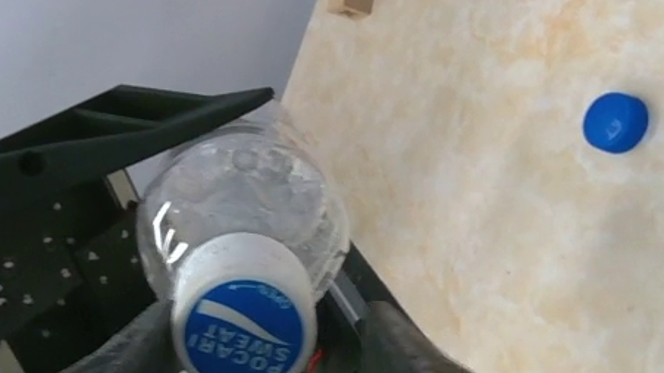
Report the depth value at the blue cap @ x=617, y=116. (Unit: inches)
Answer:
12.4 inches
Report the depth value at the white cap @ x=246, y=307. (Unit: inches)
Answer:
5.0 inches
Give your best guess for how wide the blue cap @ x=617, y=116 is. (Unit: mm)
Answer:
30 millimetres
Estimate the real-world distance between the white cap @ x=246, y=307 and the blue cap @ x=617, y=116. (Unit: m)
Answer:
0.263 metres
